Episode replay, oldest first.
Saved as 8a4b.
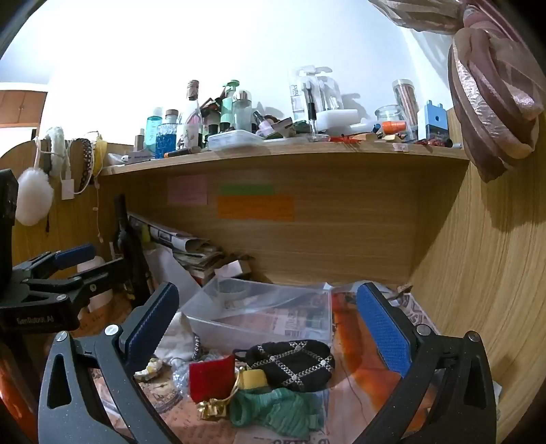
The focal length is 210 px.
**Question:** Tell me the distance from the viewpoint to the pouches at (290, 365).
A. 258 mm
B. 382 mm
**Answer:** A

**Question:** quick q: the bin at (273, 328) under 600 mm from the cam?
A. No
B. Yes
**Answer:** B

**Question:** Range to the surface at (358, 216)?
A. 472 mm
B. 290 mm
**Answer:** A

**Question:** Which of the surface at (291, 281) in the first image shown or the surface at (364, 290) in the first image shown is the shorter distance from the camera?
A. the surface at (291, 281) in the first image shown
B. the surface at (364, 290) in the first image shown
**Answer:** B

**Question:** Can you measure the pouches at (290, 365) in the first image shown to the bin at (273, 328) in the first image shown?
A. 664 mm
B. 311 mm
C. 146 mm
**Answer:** C

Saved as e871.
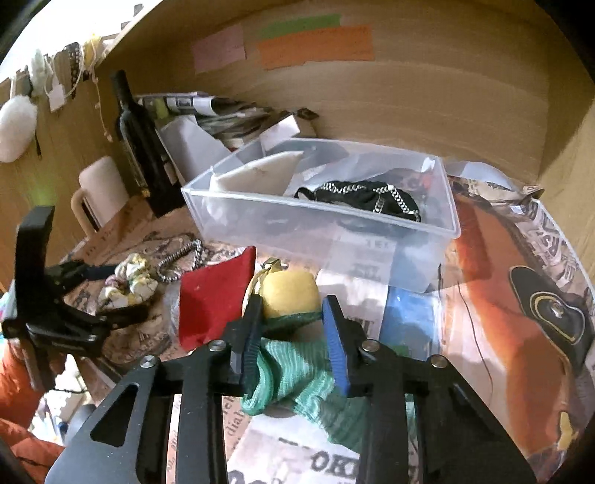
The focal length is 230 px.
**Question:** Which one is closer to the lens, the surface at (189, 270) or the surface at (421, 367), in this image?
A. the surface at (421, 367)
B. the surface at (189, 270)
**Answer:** A

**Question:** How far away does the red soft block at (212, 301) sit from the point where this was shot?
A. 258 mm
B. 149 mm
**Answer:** B

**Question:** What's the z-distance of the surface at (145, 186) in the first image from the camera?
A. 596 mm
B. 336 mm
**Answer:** A

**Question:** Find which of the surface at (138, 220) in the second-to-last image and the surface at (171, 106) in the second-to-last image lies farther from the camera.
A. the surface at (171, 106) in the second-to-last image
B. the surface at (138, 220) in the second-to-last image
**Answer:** A

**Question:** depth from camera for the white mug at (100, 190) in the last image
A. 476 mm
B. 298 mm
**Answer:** B

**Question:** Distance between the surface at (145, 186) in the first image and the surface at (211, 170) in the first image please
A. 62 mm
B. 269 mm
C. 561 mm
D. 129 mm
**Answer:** B

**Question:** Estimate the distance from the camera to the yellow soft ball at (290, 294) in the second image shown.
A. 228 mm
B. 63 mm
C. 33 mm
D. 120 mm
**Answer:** D

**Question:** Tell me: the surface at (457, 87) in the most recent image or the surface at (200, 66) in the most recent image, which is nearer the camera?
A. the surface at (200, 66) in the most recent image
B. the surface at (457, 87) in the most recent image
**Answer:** B

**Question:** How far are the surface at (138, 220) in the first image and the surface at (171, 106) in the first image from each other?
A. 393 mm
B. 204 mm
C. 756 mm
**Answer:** A

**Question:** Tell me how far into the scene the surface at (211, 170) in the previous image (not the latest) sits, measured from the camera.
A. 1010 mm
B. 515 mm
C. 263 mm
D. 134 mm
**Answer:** B

